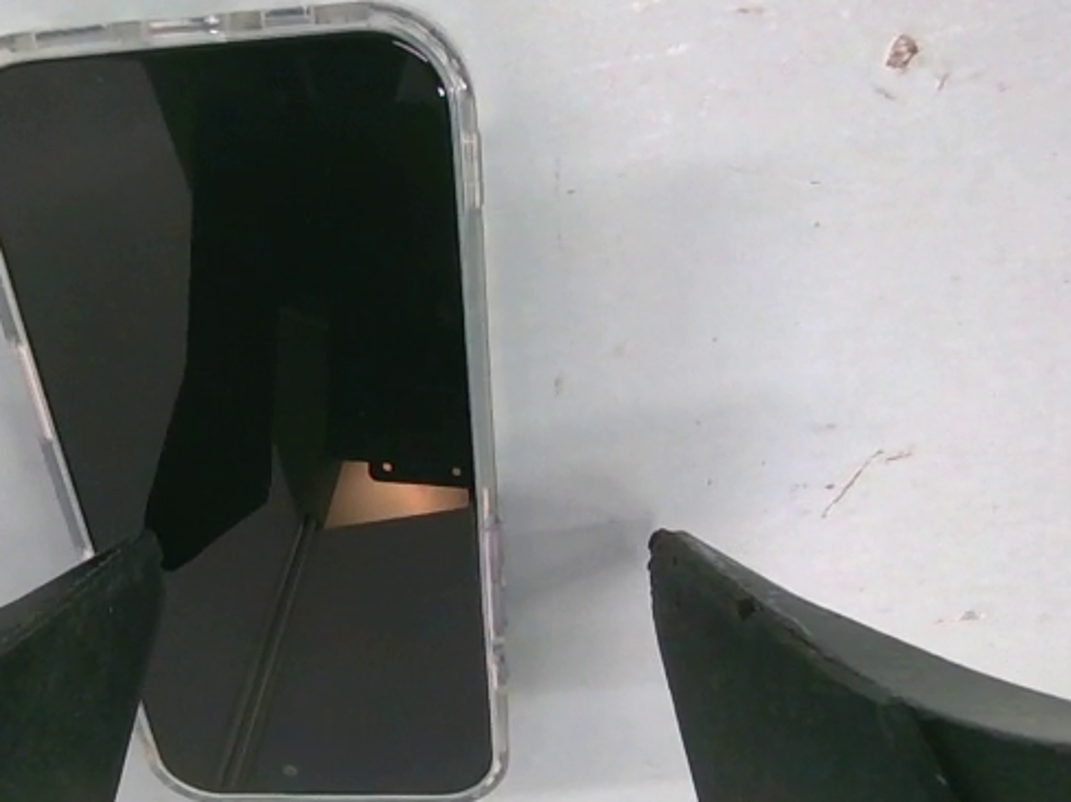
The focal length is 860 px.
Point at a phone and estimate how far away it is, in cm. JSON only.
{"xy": [224, 207], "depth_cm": 12.4}
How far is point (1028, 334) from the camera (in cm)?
13.2
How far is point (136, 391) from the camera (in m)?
0.14
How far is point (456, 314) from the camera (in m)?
0.13
